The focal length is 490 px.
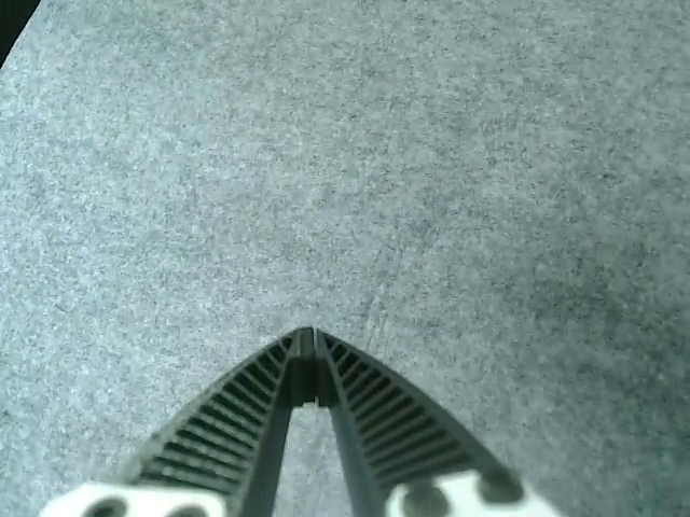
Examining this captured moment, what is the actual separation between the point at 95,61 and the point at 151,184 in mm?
124

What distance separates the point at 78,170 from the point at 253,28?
175mm

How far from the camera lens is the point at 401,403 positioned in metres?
0.100

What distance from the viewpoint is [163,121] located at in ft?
1.231

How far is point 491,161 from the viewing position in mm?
327

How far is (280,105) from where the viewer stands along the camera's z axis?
0.363m

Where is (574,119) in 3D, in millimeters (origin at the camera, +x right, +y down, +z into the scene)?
(153, -93, 324)

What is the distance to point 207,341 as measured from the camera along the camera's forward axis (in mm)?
331

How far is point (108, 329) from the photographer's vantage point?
1.133 ft

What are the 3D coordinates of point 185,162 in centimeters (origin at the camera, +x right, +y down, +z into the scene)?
(-11.7, -7.3, 36.4)

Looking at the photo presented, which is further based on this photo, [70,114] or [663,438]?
[70,114]

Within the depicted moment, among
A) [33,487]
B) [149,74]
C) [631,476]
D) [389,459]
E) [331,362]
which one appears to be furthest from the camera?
[149,74]

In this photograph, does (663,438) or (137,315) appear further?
(137,315)

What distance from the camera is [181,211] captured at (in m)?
0.357

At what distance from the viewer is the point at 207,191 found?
14.03 inches

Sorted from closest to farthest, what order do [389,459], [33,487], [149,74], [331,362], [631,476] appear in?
1. [389,459]
2. [331,362]
3. [631,476]
4. [33,487]
5. [149,74]

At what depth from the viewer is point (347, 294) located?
32.3 centimetres

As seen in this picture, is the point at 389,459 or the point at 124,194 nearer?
the point at 389,459

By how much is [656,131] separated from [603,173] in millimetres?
44

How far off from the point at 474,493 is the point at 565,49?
344mm

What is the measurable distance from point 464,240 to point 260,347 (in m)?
0.152

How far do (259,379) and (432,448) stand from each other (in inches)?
1.74

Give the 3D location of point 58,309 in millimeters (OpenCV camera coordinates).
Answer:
(-206, 36, 355)
